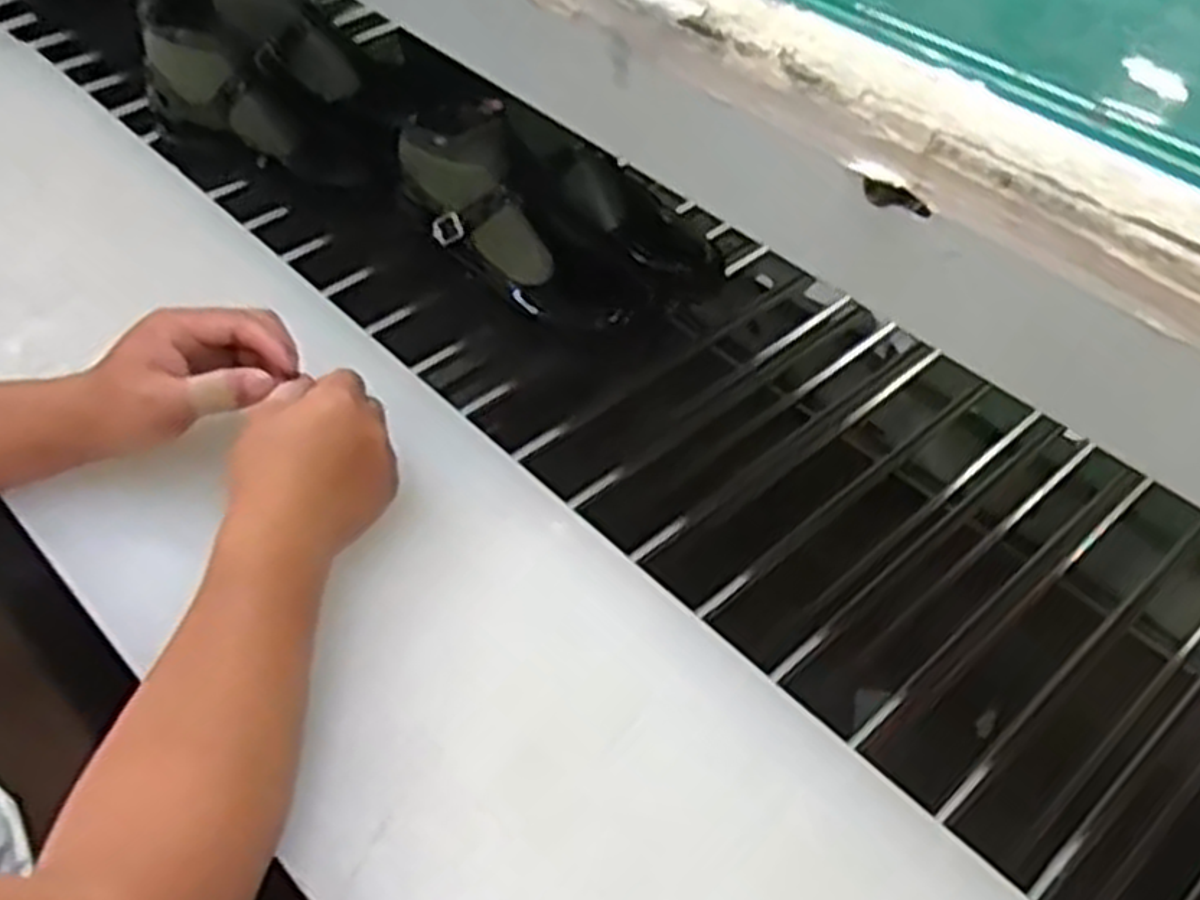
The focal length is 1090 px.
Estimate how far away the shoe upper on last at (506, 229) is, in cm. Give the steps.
Opposite edges: (419, 112), (588, 329)
Physical span: about 21.2 cm
Apparent span = sqrt((588 - 419)^2 + (329 - 112)^2) = 275 px
Depth = focal length * physical span / apparent span = 1090 * 21.2 / 275 = 84.0 cm
